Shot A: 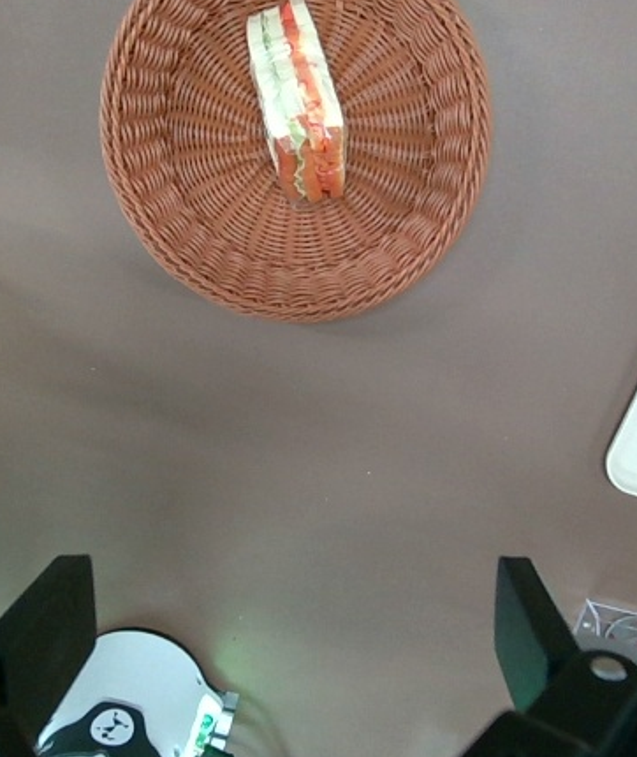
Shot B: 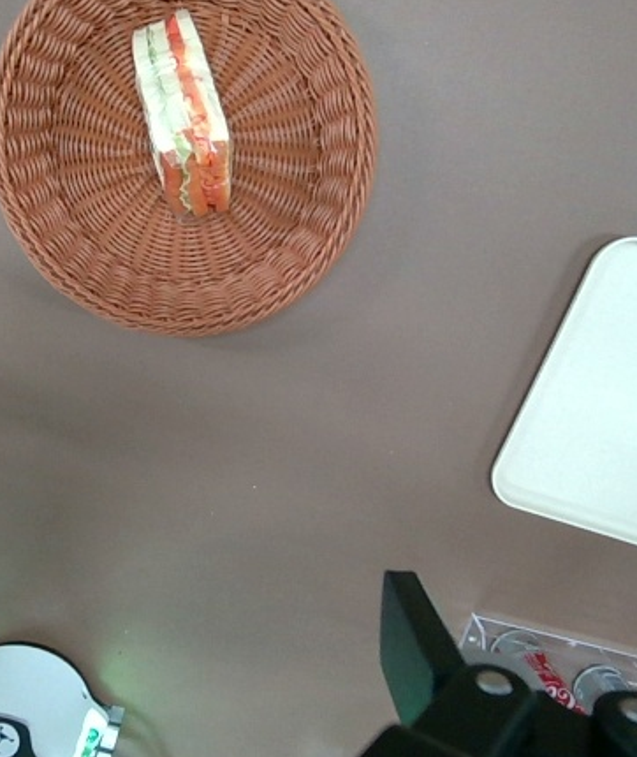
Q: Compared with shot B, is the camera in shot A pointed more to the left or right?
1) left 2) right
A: 1) left
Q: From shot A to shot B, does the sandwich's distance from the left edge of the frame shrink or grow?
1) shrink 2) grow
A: 1) shrink
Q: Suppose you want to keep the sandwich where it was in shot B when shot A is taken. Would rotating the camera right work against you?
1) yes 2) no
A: 2) no
